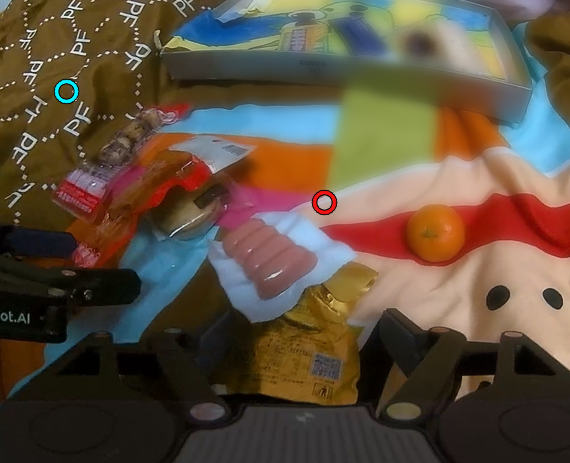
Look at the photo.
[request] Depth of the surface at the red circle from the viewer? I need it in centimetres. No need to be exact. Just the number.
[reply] 23
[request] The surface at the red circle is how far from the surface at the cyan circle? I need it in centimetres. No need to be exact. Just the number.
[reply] 27
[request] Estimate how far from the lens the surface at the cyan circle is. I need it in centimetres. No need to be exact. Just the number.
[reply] 26
